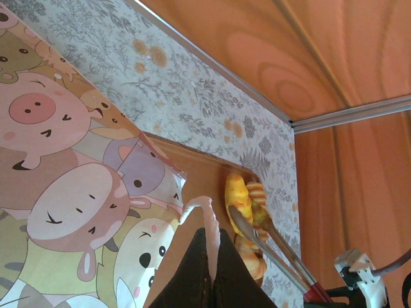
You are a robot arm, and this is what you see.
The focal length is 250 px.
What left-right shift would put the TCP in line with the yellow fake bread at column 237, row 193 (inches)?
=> right by 2.4 in
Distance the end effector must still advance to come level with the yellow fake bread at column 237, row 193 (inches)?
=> 13.9 in
